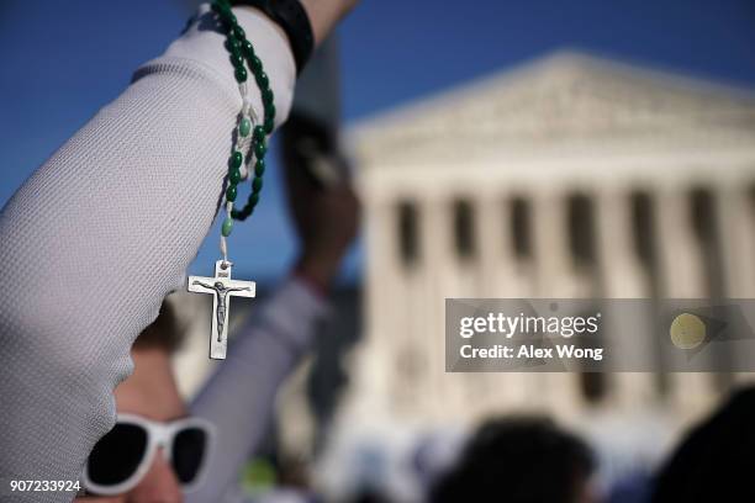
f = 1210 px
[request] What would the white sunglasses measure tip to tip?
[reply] ~13.0 centimetres
